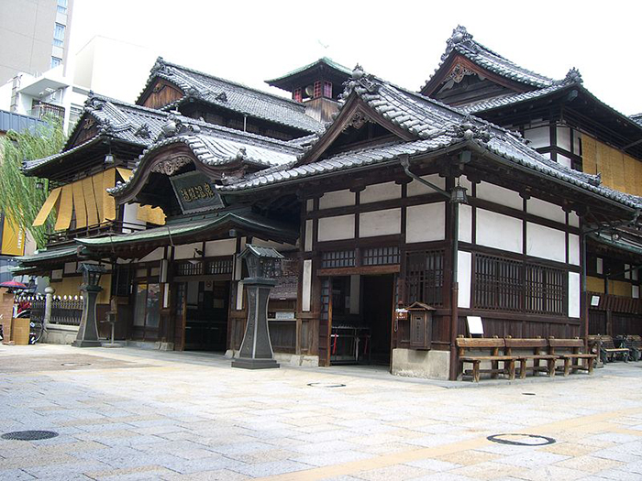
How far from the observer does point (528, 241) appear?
52.3ft

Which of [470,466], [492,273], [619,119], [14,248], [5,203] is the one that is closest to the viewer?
[470,466]

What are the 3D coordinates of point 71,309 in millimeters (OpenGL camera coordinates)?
(-10902, -3012, -27766)

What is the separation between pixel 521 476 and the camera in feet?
18.2

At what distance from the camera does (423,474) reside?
564 cm

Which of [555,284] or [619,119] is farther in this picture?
[619,119]

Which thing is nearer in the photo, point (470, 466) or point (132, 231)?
point (470, 466)

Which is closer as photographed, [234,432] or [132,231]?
[234,432]

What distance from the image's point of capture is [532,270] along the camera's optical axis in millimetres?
16047

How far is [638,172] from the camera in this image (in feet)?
82.9

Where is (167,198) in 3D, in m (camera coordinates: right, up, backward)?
(-5.71, 1.57, -23.56)

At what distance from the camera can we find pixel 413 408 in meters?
9.74

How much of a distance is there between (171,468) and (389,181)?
10654 millimetres

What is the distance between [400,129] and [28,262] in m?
22.2

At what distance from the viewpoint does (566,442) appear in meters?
7.16

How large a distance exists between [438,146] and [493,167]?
6.57 feet

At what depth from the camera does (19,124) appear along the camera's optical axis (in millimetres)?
48406

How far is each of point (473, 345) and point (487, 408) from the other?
3633mm

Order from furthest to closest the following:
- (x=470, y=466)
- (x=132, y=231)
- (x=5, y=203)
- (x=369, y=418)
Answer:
(x=5, y=203) → (x=132, y=231) → (x=369, y=418) → (x=470, y=466)

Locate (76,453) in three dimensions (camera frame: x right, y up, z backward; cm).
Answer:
(-235, -206, -611)

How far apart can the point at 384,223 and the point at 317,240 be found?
2300mm

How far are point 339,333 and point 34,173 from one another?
21.1 metres

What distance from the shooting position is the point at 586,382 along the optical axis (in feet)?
48.5
